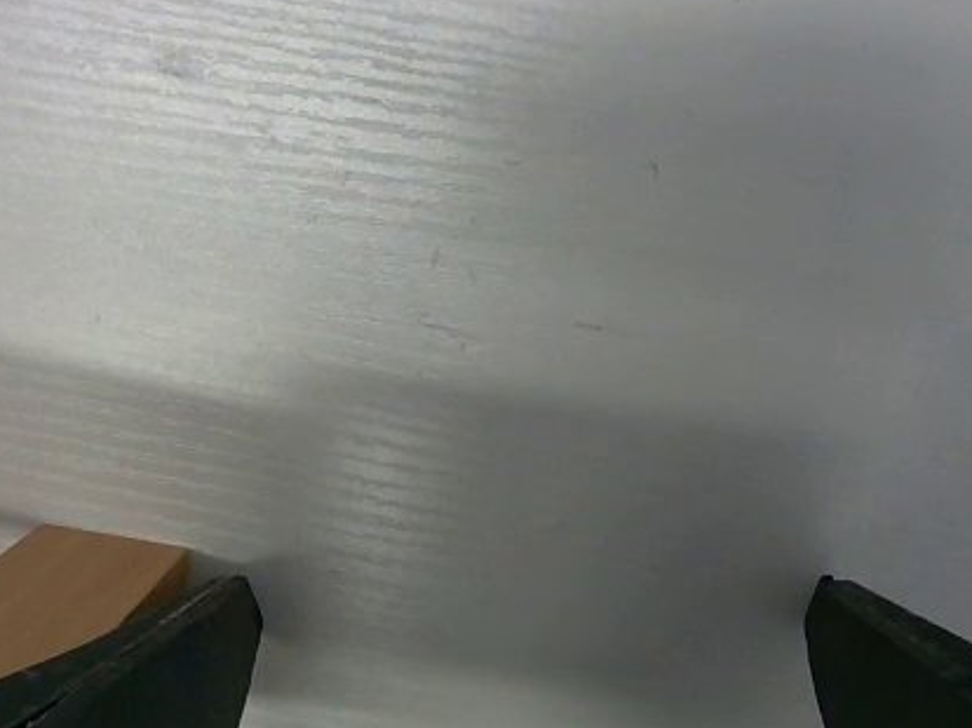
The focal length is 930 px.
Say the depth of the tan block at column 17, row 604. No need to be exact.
128 mm
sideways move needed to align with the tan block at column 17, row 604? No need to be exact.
71 mm left
